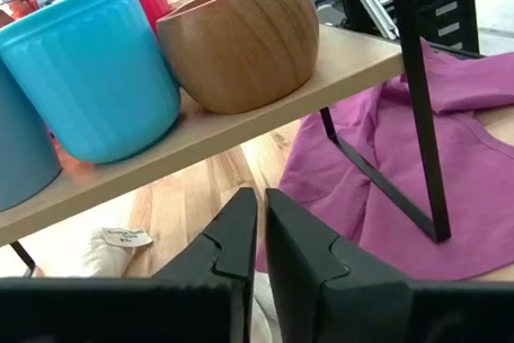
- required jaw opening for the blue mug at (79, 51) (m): 0.075
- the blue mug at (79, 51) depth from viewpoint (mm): 183
